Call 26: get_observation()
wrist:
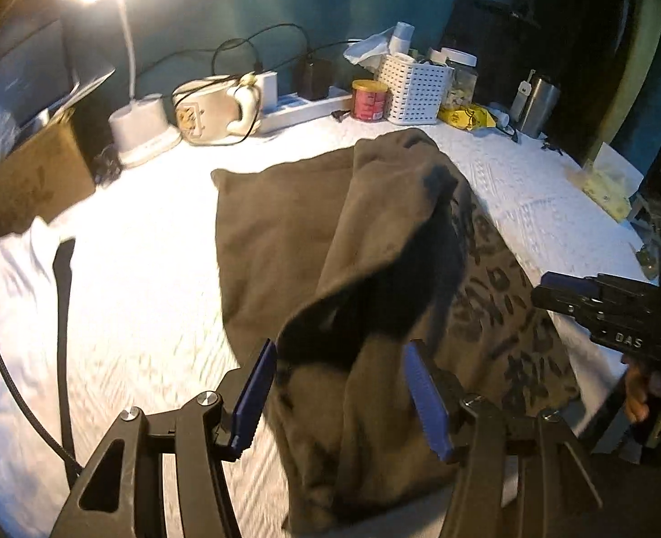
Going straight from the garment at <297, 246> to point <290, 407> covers twelve centimetres.
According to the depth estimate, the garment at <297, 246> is twenty-two centimetres from the camera.
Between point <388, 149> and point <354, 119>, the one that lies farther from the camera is point <354, 119>.
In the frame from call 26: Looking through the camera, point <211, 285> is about twenty-one centimetres away.
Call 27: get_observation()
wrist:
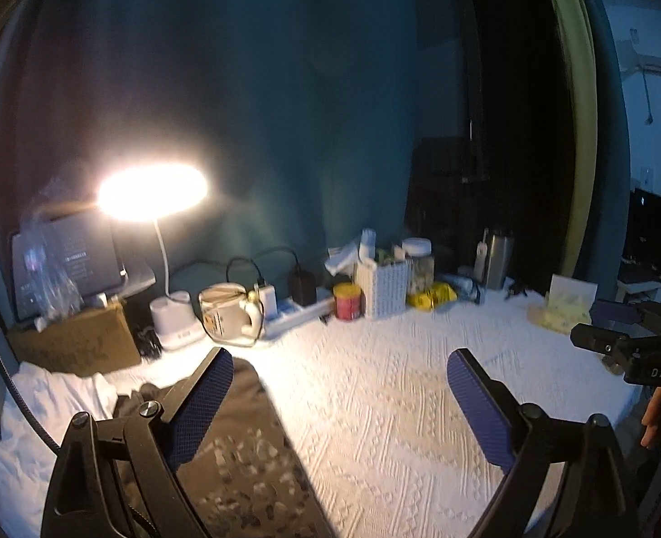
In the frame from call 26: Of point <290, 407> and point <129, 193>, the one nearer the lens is point <290, 407>.
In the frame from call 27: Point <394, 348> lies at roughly forty-seven centimetres from the camera.
